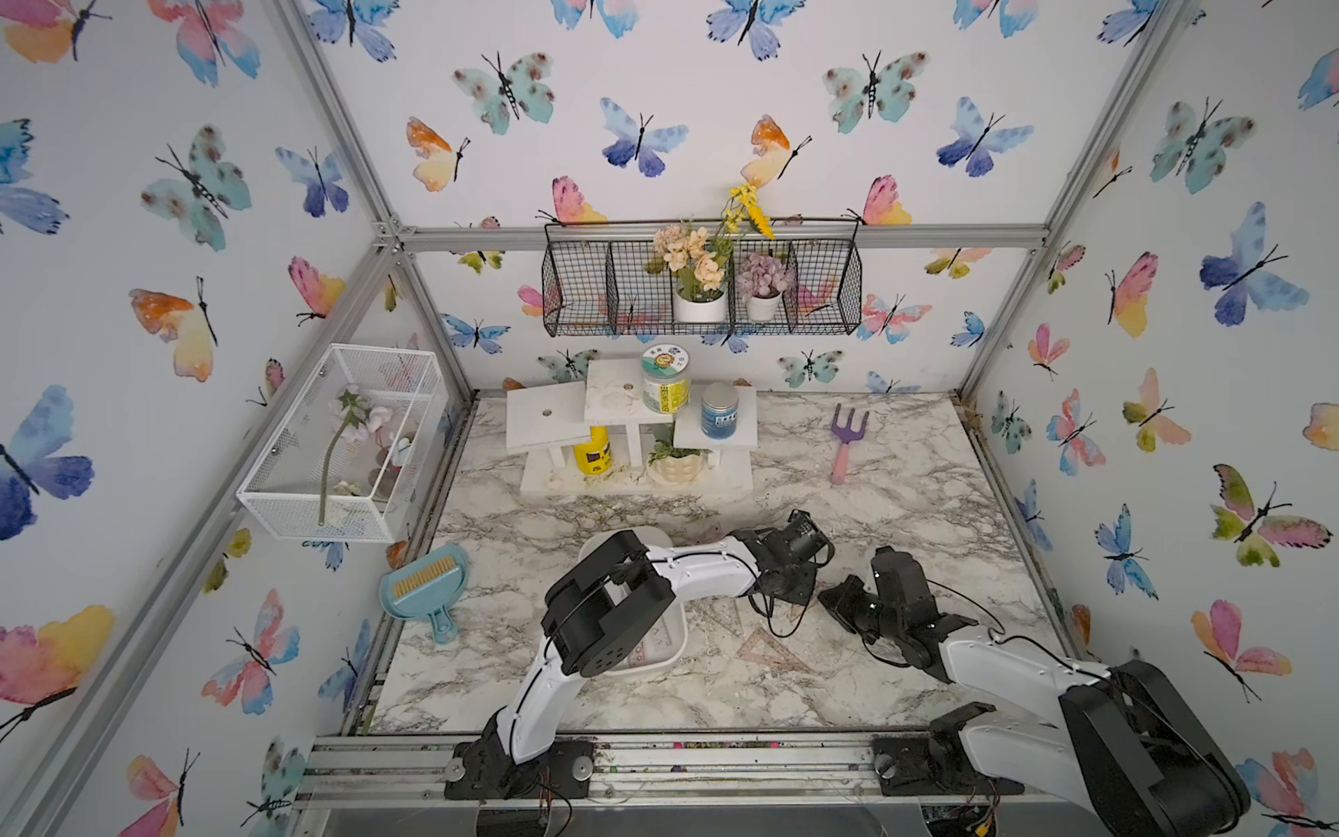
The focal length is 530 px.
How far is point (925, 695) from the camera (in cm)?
82.4
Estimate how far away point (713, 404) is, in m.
0.883
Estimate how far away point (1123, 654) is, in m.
0.816
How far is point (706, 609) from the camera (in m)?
0.910
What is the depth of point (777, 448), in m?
1.144
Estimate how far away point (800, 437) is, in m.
1.157
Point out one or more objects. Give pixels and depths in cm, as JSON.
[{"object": "yellow bottle", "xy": [595, 457], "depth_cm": 101.4}, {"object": "purple garden fork", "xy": [847, 434], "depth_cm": 116.4}, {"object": "white stepped display stand", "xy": [595, 432], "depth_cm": 97.9}, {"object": "pink small triangle ruler", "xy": [789, 660], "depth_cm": 85.6}, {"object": "blue can", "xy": [720, 400], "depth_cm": 89.8}, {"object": "clear triangle ruler", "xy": [726, 610], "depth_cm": 90.8}]
